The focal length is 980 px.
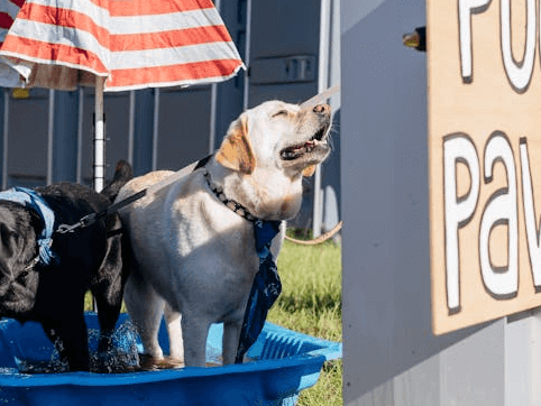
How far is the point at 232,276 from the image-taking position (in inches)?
135

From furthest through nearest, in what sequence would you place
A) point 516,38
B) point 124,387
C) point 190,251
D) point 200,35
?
point 200,35 > point 190,251 > point 124,387 > point 516,38

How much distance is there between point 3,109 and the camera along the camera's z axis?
12918mm

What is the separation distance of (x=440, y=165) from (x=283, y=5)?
24.7 feet

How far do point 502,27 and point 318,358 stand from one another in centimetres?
145

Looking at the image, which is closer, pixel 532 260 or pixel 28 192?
pixel 532 260

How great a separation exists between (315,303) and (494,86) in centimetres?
356

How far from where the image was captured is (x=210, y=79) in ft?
14.8

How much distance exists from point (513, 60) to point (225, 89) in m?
7.79

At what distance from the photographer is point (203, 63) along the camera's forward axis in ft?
14.8

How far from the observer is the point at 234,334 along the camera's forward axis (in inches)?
143

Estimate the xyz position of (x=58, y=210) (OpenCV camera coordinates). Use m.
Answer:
(-0.76, 0.03, 3.49)

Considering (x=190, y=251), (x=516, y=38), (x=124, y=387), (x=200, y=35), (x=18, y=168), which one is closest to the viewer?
(x=516, y=38)

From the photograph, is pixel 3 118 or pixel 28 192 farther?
pixel 3 118

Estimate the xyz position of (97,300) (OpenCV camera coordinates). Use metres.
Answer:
(-0.69, 0.39, 3.90)

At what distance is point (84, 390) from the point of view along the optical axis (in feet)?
9.39

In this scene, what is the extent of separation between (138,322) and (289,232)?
505 cm

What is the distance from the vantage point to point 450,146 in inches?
69.9

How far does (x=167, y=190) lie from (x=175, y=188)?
0.14 m

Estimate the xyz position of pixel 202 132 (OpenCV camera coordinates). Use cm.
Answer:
(-68, -70, 979)

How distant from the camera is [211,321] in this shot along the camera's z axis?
3.49 meters

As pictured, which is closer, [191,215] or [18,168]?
[191,215]

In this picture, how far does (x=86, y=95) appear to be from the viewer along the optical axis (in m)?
11.3
